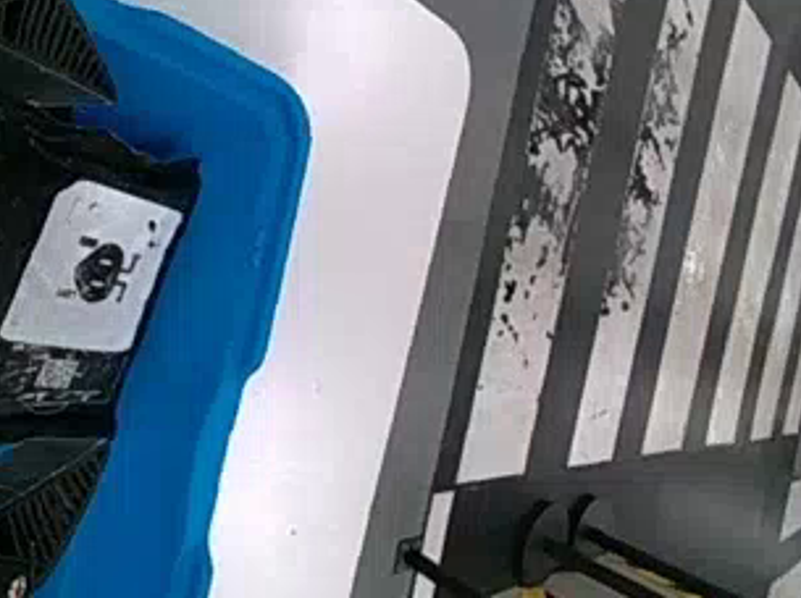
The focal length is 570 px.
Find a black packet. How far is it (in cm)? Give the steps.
Location: (87, 205)
Endpoints: (0, 441), (109, 134)
Size in pixels = √((109 - 0)² + (441 - 134)²) = 326 px
True size ≈ 12.9 cm
Distance = focal length × true size / size in pixels = 570 × 12.9 / 326 = 22.6 cm
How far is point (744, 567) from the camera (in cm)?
429.0
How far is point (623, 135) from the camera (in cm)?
215.4
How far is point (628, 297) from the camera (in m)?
2.386
